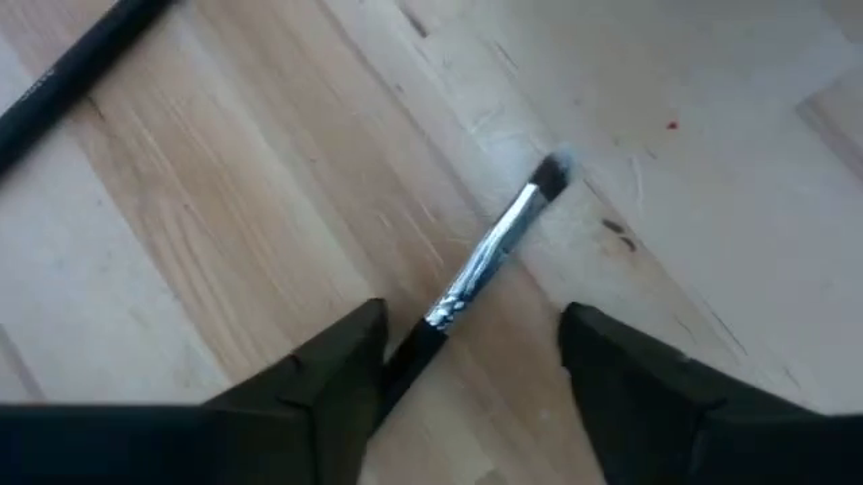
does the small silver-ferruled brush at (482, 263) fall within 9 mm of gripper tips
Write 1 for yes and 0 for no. 0
